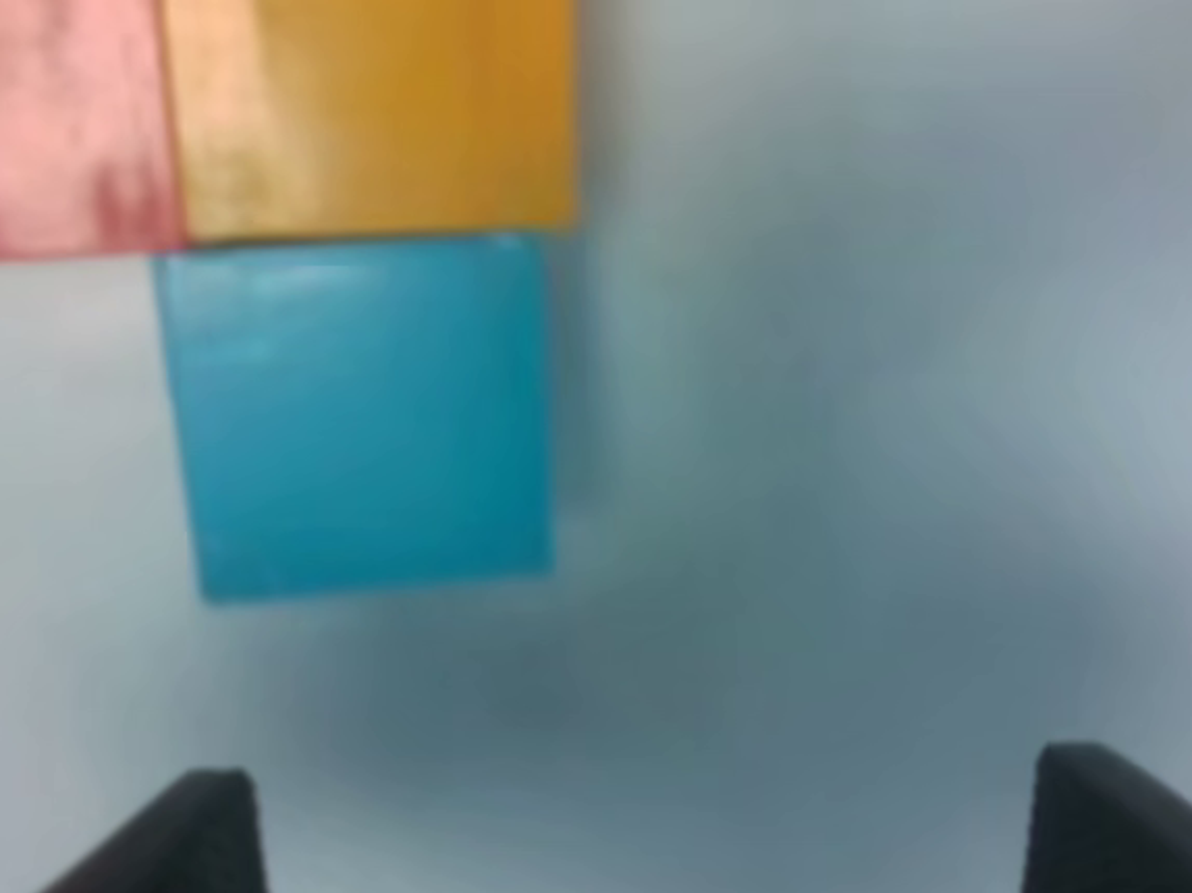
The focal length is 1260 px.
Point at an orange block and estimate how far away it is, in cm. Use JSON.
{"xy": [329, 115], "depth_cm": 13.5}
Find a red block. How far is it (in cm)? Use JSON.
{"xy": [48, 160], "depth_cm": 13.3}
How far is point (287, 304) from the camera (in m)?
0.14
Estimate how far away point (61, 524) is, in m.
0.18
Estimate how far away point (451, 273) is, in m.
0.14
